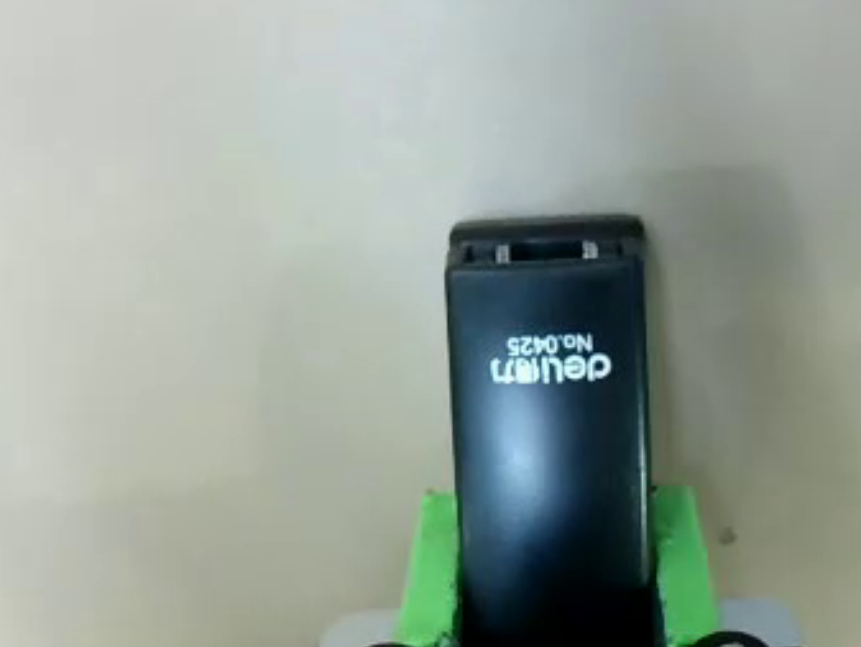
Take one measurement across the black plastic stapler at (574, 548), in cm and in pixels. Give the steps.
Physical size ≈ 2.7 cm
Edge pixels: (458, 552), (652, 546)
Size in pixels = √((652 − 458)² + (552 − 546)²) = 194 px
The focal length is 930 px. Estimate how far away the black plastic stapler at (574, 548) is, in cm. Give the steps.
Distance = focal length × physical size / size in pixels = 930 × 2.7 / 194 = 12.9 cm
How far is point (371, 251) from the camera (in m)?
0.161
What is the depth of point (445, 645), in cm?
11.3
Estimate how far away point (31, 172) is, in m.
0.161
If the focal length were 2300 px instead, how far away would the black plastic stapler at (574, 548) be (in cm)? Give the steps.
Distance = focal length × physical size / size in pixels = 2300 × 2.7 / 194 = 32.0 cm
